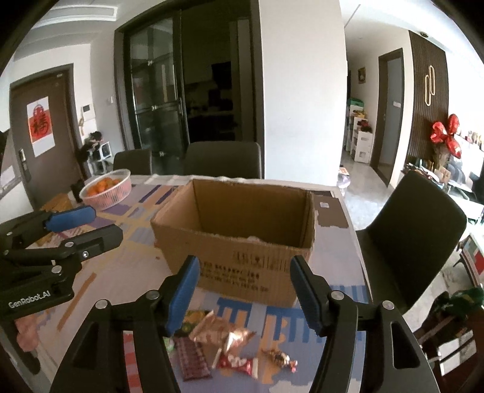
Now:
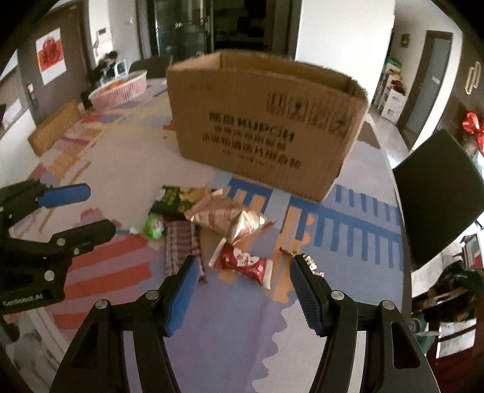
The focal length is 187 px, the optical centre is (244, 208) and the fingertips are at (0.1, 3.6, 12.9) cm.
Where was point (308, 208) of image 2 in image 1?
[281, 313]
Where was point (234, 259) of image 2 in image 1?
[229, 362]
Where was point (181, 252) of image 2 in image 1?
[190, 360]
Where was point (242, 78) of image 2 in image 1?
[211, 240]
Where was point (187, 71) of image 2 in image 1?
[167, 227]
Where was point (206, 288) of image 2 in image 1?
[212, 381]
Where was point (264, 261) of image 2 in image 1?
[251, 361]
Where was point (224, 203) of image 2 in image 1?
[216, 326]
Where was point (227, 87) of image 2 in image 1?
[202, 245]
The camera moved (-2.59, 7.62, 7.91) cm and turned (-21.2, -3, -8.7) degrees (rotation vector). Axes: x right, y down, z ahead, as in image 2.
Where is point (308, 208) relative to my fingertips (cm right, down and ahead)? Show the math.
Same point in image 1: (281, 313)
Lens distortion: too large to triangulate
Estimated depth ~ 24.0 cm
Right of the camera ~ 8.5 cm
Down from the camera ~ 0.1 cm
From the fingertips = (right, down, depth) - fingertips = (8.5, 0.1, 24.0) - (0.1, 3.6, 12.9) = (8.4, -3.5, 11.1) cm
Between the fingers? no
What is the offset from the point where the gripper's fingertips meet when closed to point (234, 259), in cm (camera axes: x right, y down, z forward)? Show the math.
Same point in image 1: (229, 362)
Lens distortion: too large to triangulate
Estimated depth ~ 17.8 cm
Right of the camera ~ -1.0 cm
Down from the camera ~ 5.0 cm
From the fingertips = (right, down, depth) - fingertips = (-1.0, 5.0, 17.8) - (0.1, 3.6, 12.9) = (-1.1, 1.4, 4.9) cm
Between the fingers? no
